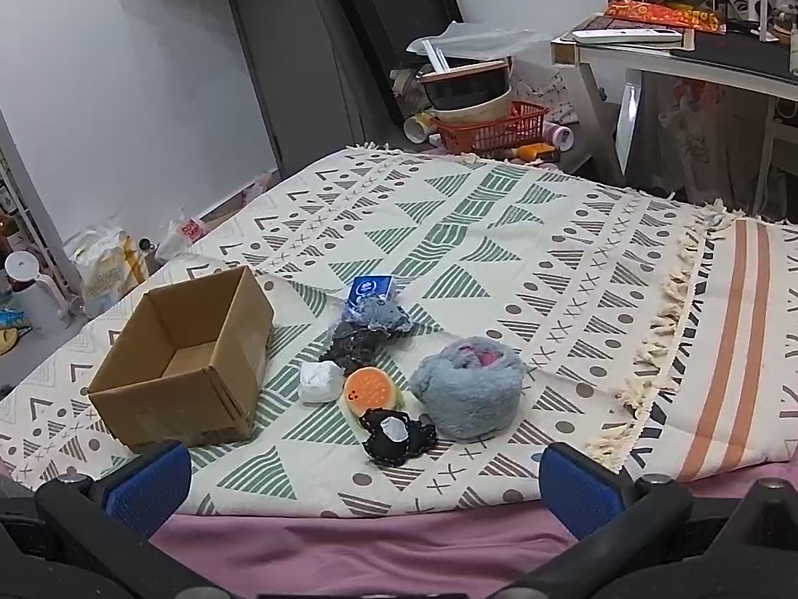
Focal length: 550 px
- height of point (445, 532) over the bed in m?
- It's 0.000 m up.
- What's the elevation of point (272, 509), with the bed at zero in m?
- It's 0.020 m up.
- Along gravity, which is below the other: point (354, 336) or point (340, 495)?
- It's point (340, 495).
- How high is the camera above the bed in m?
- The camera is at 0.403 m.
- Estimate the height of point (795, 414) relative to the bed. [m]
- It's 0.017 m up.
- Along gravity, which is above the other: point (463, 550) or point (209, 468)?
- It's point (209, 468).
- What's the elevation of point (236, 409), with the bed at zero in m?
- Its height is 0.048 m.
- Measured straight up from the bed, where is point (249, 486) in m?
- Its height is 0.024 m.
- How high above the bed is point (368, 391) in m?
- Its height is 0.033 m.
